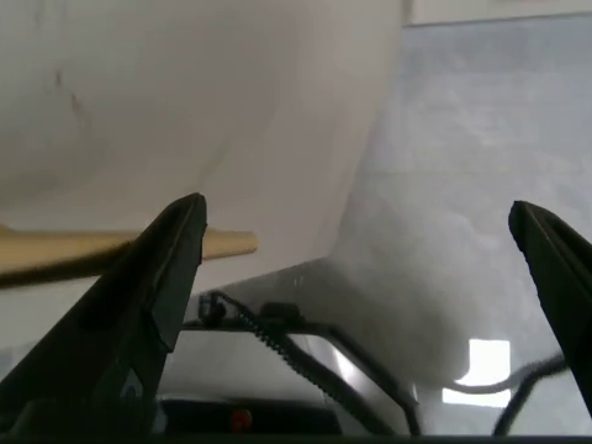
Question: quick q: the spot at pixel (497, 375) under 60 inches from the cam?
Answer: Yes

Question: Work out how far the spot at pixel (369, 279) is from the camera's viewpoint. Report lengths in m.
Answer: Roughly 0.747 meters

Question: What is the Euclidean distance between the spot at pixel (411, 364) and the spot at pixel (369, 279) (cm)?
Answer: Roughly 17.3 centimeters

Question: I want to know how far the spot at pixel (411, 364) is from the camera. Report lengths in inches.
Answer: Roughly 28.5 inches

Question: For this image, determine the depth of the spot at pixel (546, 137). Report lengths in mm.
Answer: Roughly 672 millimeters

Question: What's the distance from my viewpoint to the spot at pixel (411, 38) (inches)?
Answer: Roughly 29.2 inches

